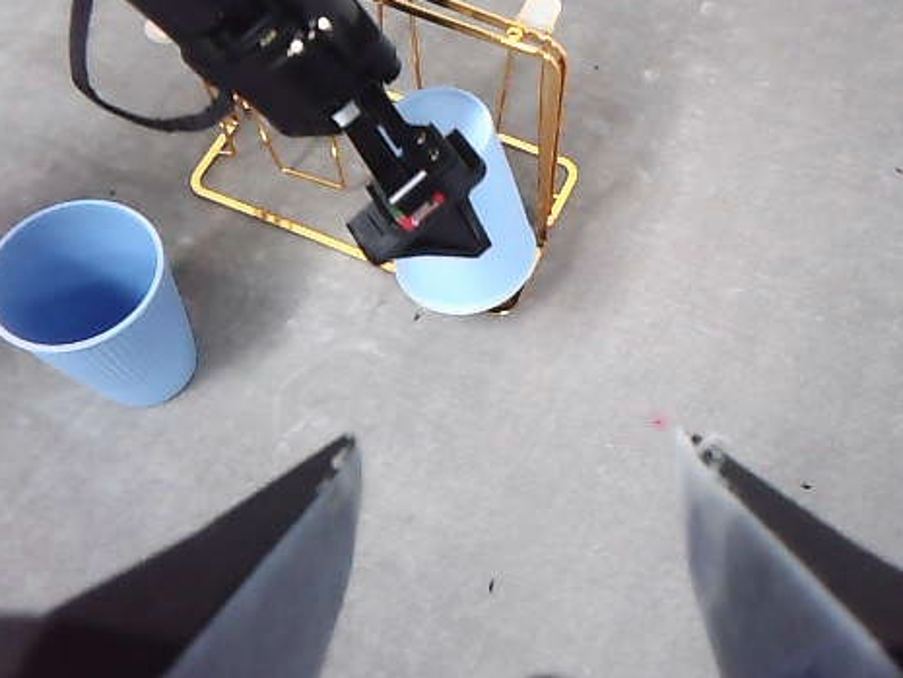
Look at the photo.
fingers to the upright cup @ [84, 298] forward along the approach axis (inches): 13.0
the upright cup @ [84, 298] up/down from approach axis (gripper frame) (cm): down: 10.6
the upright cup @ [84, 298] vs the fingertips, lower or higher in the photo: higher
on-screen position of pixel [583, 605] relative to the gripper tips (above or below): below
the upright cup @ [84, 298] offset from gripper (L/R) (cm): left: 24.5
